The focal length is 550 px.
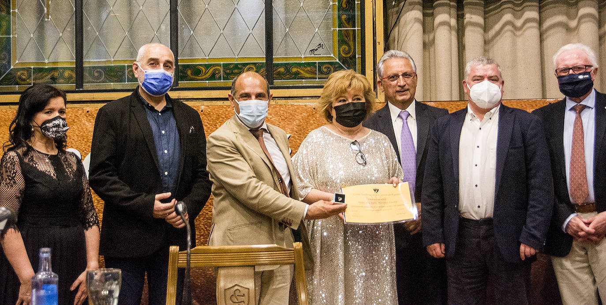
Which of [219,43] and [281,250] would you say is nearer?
[281,250]

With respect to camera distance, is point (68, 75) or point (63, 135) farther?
point (68, 75)

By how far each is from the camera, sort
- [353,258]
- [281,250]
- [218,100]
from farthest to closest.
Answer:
[218,100], [353,258], [281,250]

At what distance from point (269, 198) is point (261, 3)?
2615 millimetres

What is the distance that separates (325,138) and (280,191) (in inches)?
14.3

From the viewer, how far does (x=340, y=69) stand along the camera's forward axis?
439cm

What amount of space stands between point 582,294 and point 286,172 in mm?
1552

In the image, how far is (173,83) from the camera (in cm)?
434

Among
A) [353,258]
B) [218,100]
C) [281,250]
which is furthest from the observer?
[218,100]

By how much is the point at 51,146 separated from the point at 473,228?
205 cm

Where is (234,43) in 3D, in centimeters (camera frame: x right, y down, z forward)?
(-57, -90, 454)

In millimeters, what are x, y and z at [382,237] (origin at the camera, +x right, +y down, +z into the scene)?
(376, 404, 2602)

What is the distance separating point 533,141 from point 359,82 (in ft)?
2.87

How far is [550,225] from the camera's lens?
2740mm

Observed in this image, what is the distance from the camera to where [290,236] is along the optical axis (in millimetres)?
2527

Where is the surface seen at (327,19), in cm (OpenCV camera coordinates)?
(20, -109, 450)

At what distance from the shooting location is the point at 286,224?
8.00 ft

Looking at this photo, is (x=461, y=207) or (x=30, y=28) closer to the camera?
(x=461, y=207)

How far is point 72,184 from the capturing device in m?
2.55

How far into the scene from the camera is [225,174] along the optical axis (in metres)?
2.44

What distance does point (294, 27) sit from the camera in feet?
14.8

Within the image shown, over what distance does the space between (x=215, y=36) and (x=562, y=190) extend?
9.78 ft

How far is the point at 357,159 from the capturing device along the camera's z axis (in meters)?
2.62
